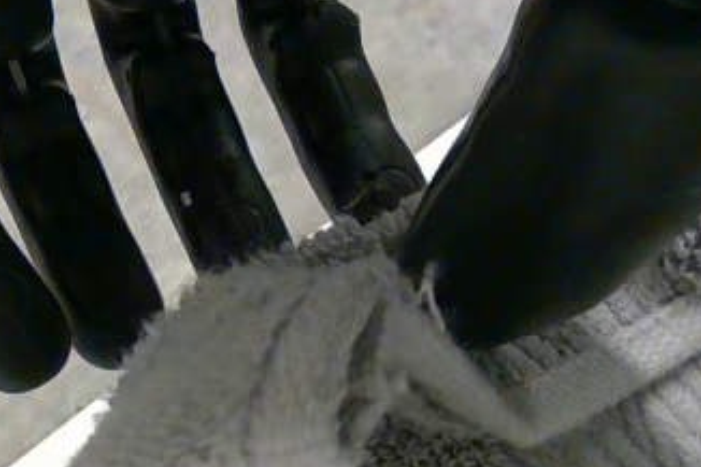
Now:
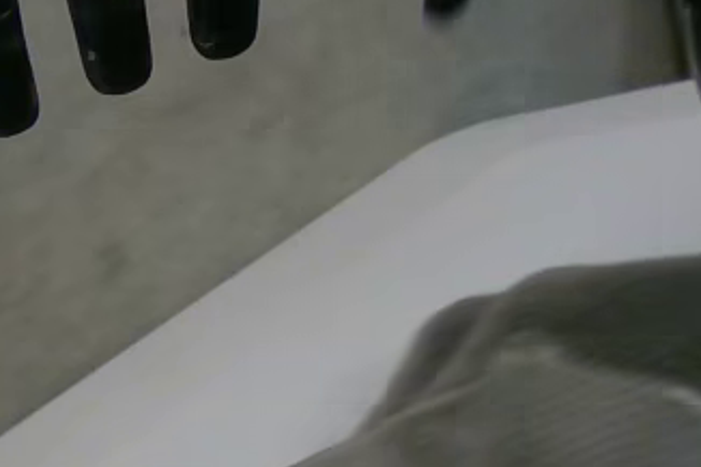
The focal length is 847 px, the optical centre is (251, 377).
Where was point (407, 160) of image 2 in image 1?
out of view
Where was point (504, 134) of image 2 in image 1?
out of view
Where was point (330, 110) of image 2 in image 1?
out of view
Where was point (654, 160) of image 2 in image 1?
out of view
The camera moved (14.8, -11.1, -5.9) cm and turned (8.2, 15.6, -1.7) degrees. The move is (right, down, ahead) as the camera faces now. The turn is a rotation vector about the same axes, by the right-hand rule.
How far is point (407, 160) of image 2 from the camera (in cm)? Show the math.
In image 1: out of view, so can't triangulate
Depth by eye ≈ 90.5 cm
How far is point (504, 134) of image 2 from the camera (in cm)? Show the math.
In image 1: out of view, so can't triangulate
Depth by eye ≈ 82.3 cm
